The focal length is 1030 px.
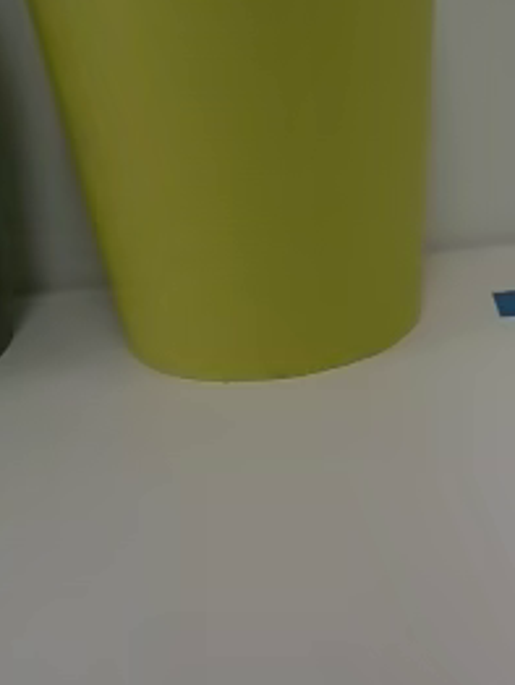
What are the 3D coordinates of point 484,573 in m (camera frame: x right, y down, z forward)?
(0.074, 0.076, 0.326)

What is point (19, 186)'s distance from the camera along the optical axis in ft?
2.11

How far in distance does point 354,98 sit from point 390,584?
0.723ft

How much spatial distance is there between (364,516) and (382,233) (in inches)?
6.55

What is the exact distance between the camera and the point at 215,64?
0.43 m

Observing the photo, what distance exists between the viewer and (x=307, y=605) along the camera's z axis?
323mm

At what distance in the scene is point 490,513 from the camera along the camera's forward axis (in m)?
0.36

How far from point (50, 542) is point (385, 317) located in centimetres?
20.9

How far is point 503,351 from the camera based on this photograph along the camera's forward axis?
0.49 metres

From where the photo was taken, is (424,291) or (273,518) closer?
(273,518)

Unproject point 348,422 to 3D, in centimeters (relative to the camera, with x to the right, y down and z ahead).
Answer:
(4.0, 3.5, 44.2)

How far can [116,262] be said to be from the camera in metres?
0.52

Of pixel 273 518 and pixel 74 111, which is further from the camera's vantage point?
pixel 74 111

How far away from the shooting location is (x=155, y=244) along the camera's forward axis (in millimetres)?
482

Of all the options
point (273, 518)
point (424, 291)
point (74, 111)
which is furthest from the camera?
point (424, 291)

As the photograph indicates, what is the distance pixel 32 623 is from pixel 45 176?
14.41 inches

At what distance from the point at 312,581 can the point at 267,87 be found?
212 mm

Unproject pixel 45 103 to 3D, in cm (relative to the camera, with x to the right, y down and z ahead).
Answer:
(-12.2, -13.7, 62.2)

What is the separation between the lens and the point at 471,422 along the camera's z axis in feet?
1.40

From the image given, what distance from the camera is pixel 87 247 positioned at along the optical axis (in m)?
0.66

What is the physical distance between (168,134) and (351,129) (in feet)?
0.26

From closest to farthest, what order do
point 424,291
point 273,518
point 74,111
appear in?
point 273,518
point 74,111
point 424,291
